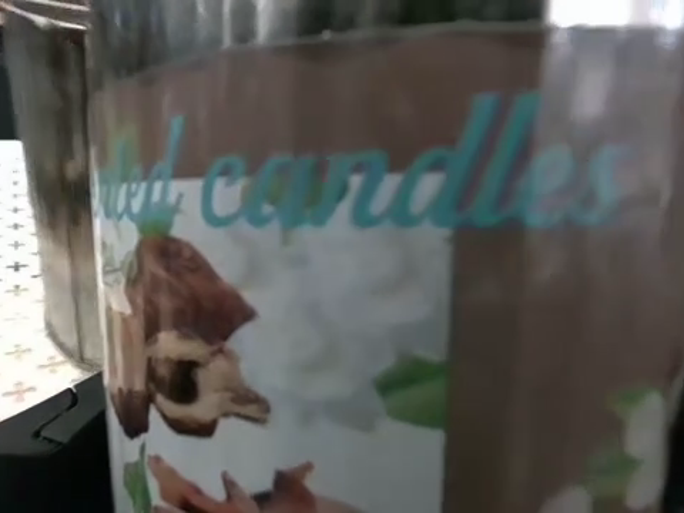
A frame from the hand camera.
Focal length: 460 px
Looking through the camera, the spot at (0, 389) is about 113 millimetres away.
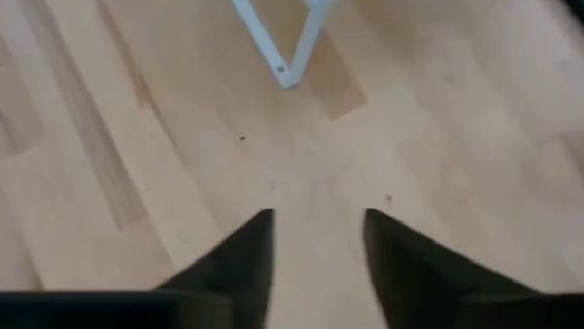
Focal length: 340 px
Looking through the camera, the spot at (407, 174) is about 344 millimetres away.
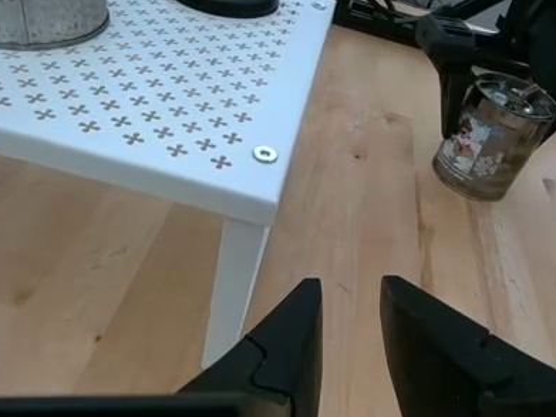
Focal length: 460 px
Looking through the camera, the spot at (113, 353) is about 248 millimetres away.
